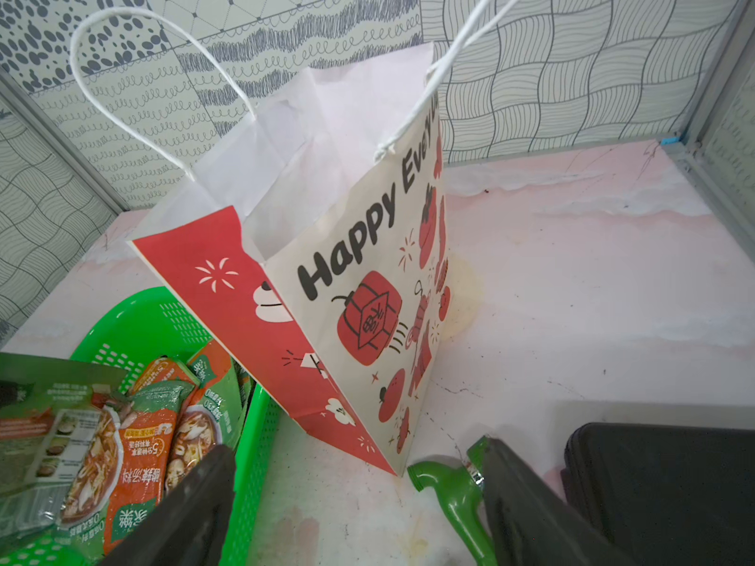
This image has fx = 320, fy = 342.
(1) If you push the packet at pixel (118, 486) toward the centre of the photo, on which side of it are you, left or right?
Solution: left
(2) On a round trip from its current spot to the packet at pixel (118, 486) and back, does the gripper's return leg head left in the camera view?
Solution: no
